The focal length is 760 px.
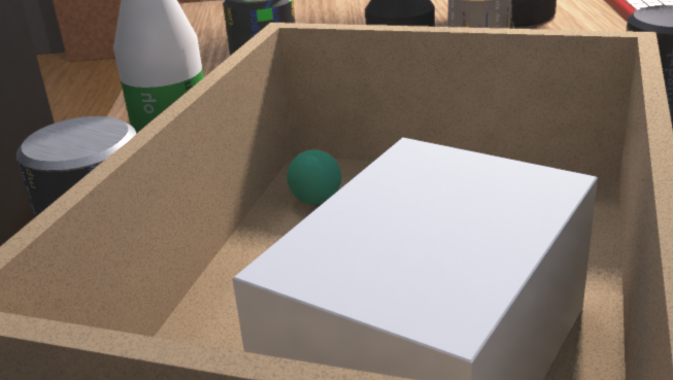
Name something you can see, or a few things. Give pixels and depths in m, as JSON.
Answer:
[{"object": "ball", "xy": [313, 176], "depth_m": 0.575}, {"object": "box", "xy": [429, 272], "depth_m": 0.356}]

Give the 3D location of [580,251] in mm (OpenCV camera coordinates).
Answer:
(137, 35, 429)

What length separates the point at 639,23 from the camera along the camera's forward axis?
571mm

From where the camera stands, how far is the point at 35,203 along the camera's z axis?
47.3 centimetres

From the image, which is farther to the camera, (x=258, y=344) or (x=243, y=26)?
(x=243, y=26)

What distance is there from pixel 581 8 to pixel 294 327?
31.62 inches

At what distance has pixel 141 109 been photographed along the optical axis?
1.799ft

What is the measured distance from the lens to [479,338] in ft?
1.030

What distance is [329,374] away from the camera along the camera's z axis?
0.265m

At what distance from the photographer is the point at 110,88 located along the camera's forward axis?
268.5cm

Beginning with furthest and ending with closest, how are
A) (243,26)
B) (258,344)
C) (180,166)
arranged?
1. (243,26)
2. (180,166)
3. (258,344)

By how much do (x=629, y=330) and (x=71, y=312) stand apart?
0.297 meters

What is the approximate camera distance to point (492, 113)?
60.7cm

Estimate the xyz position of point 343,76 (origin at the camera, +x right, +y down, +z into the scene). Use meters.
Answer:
(0.006, -0.094, 0.629)

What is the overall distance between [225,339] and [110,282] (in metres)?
0.082

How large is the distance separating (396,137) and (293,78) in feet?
0.329

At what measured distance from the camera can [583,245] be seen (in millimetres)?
433
